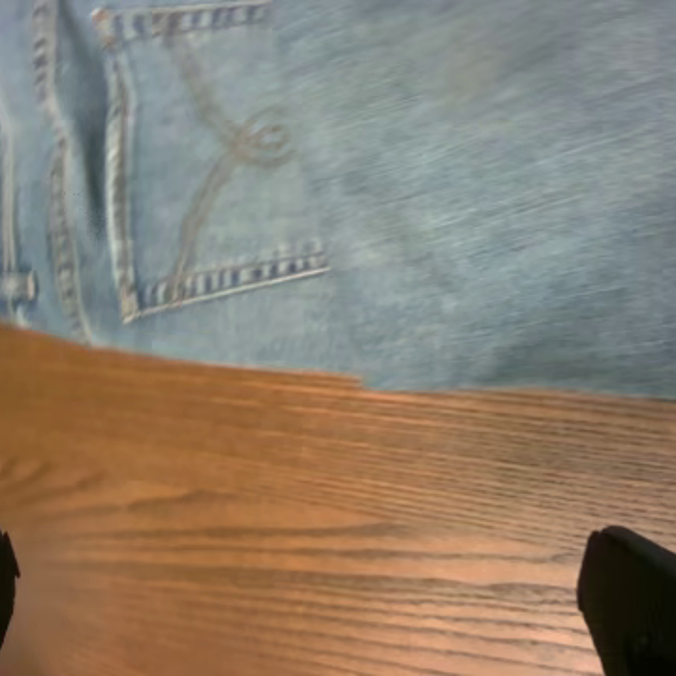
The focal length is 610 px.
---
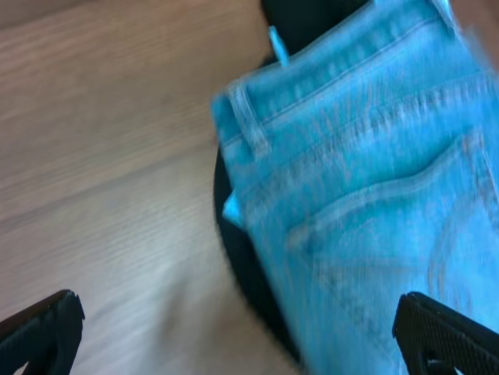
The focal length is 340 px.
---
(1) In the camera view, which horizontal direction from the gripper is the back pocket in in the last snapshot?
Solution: right
